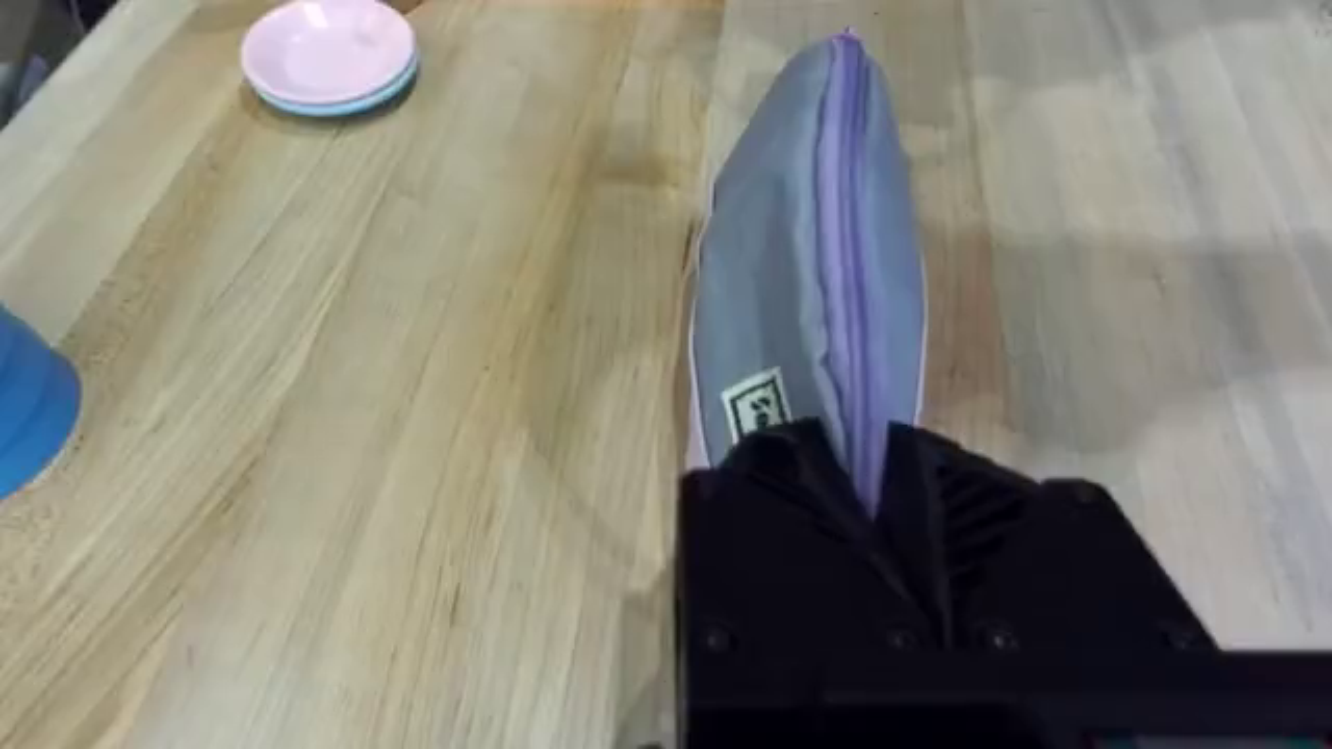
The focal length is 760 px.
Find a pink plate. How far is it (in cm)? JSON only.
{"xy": [325, 50], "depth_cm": 37.2}
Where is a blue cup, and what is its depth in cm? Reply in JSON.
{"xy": [38, 381], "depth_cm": 25.5}
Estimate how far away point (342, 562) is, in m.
0.250
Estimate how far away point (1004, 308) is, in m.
0.325
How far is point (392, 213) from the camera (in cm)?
33.2
